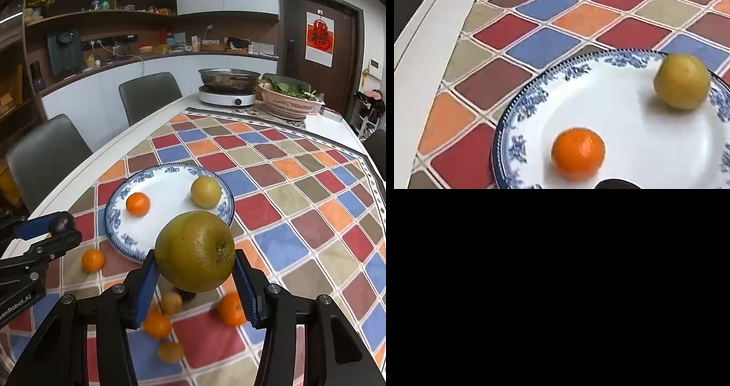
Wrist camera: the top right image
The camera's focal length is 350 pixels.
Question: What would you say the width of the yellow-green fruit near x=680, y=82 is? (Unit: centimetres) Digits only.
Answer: 4.8

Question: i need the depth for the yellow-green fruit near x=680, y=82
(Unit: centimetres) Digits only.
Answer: 27.9

